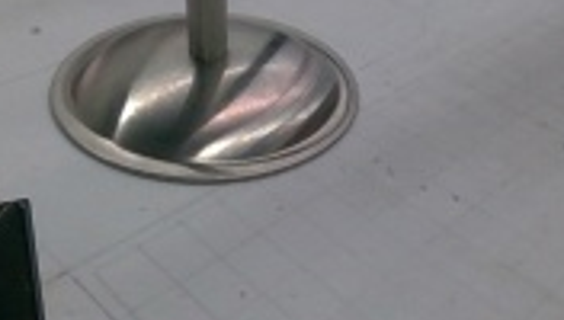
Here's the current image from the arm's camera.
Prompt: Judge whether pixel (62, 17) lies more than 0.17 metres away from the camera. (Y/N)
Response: Y

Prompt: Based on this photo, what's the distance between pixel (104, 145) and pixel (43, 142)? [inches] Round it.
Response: 1 inch

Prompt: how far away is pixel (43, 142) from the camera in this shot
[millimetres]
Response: 301 millimetres

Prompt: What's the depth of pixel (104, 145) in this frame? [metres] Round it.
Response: 0.30 metres

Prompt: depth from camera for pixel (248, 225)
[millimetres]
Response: 270 millimetres

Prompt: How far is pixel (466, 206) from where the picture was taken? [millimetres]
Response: 287 millimetres

